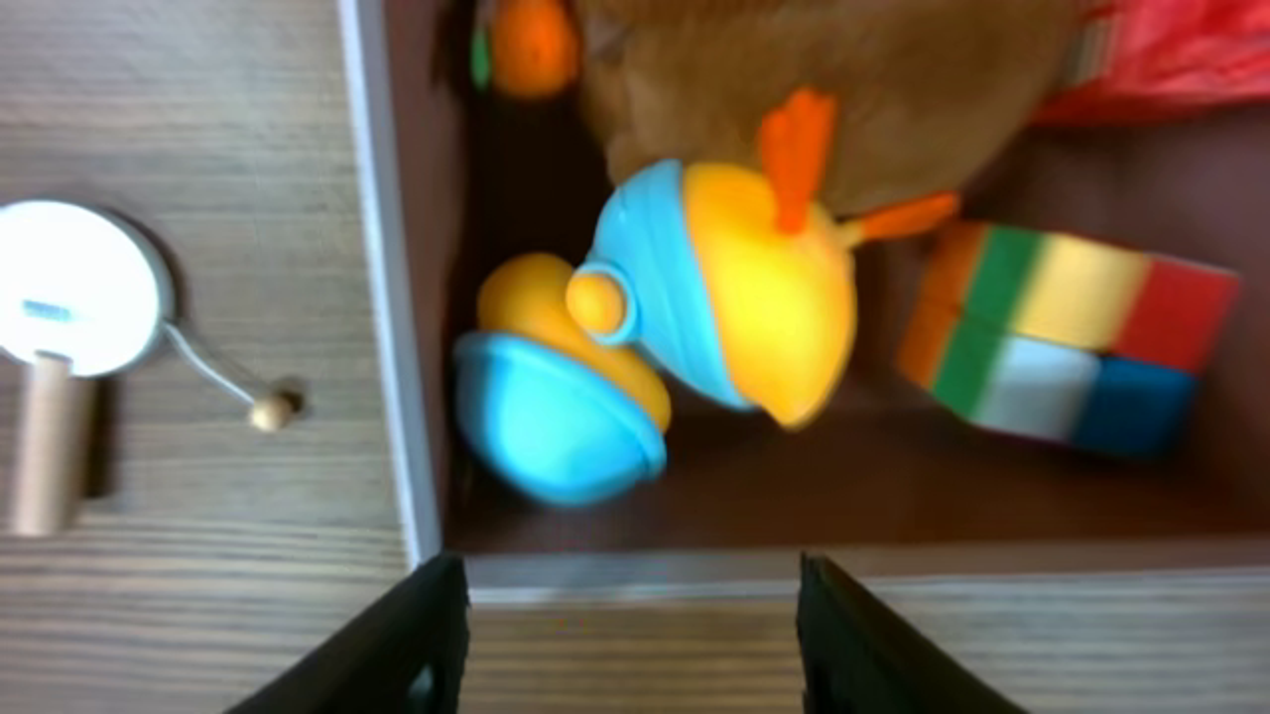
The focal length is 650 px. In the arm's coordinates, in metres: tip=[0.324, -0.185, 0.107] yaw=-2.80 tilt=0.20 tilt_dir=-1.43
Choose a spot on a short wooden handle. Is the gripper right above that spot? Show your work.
Short wooden handle: at (60, 395)
Spot straight below the gripper: (622, 452)
Error right in the picture ~ -0.166 m
Error up in the picture ~ -0.004 m
Picture right, in the arm's axes = (cos(yaw), sin(yaw)) = (cos(-2.80), sin(-2.80)) = (-0.942, -0.335)
Picture up, in the arm's axes = (-sin(yaw), cos(yaw)) = (0.335, -0.942)
Move = error right * picture right + error up * picture up = -0.166 * (-0.942, -0.335) + (-0.004) * (0.335, -0.942) = (0.155, 0.059) m
Goal = tip + move = (0.324, -0.185) + (0.155, 0.059) = (0.479, -0.126) m
Length of the move = sqrt(0.155**2 + 0.059**2) = 0.166 m
Lined up (within 0.02 m)? 0.166 >= 0.02, so no
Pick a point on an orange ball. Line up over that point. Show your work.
Orange ball: at (548, 32)
Spot straight below the gripper: (622, 452)
Error right in the picture ~ -0.017 m
Error up in the picture ~ 0.091 m
Picture right, in the arm's axes = (cos(yaw), sin(yaw)) = (cos(-2.80), sin(-2.80)) = (-0.942, -0.335)
Picture up, in the arm's axes = (-sin(yaw), cos(yaw)) = (0.335, -0.942)
Move = error right * picture right + error up * picture up = -0.017 * (-0.942, -0.335) + 0.091 * (0.335, -0.942) = (0.046, -0.080) m
Goal = tip + move = (0.324, -0.185) + (0.046, -0.080) = (0.370, -0.265) m
Length of the move = sqrt(0.046**2 + (-0.080)**2) = 0.092 m
Lined up already (within 0.02 m)? 0.092 >= 0.02, so no
